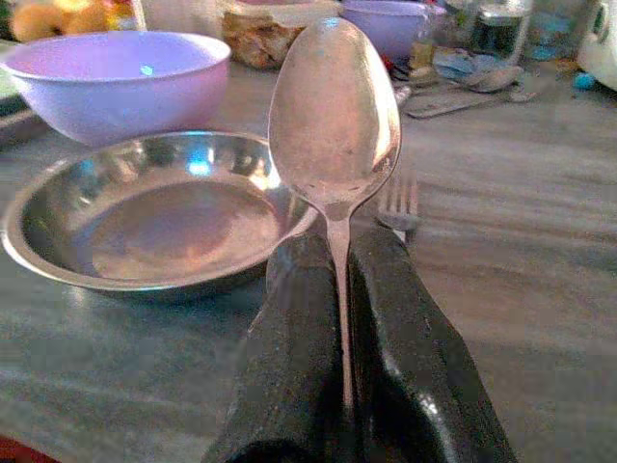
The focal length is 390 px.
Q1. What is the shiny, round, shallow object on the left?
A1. A metal bowl or dish

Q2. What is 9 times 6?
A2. 54

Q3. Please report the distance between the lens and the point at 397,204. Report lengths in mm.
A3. 216

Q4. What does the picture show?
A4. A dark gripper holds a spoon upright over a grey table with a shiny metal dish, purple bowls and other kitchen items.

